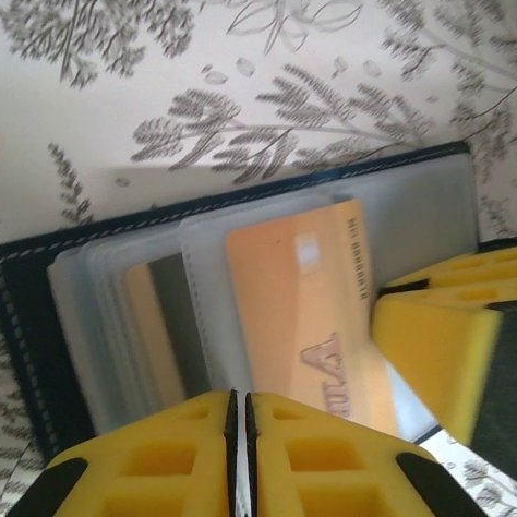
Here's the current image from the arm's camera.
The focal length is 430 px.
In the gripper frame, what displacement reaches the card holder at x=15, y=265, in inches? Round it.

2 inches to the left, then 1 inch up, then 1 inch forward.

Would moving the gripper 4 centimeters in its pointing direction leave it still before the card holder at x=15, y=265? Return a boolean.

False

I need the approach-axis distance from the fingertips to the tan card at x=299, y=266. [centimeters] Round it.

4 centimeters.

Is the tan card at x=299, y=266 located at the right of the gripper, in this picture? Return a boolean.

True

